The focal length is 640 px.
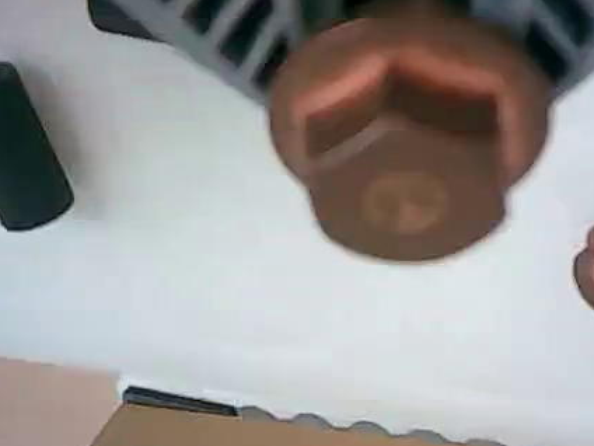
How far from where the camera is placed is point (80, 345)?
0.25m

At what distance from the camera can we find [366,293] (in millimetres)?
273

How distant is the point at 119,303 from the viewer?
263 millimetres

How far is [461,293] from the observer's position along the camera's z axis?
0.904 feet

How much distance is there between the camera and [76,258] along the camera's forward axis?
0.858 ft

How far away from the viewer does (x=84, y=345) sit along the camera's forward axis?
0.813 ft

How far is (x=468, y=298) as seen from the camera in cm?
27.6

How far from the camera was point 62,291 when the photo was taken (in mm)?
254

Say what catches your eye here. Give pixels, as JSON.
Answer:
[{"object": "copper bolt", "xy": [404, 139]}]
